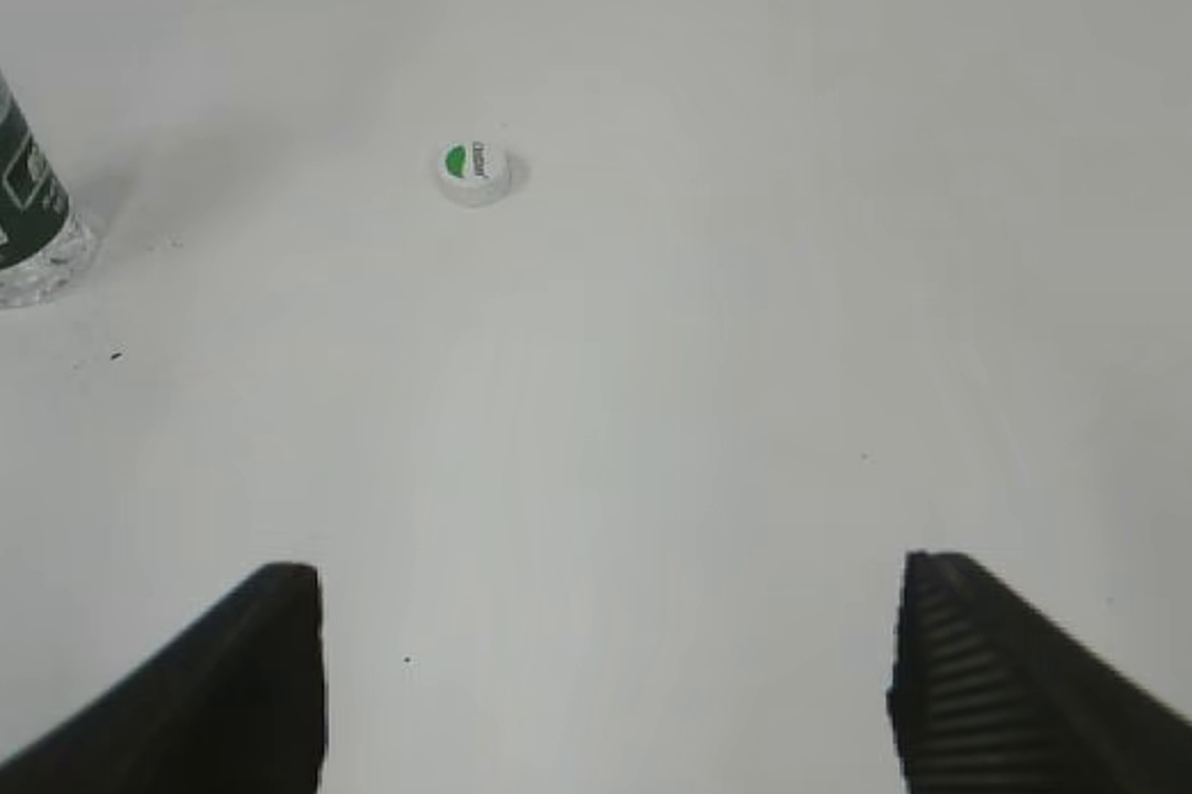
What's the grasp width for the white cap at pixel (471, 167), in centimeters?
3.1 cm
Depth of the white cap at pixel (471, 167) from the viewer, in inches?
19.1 in
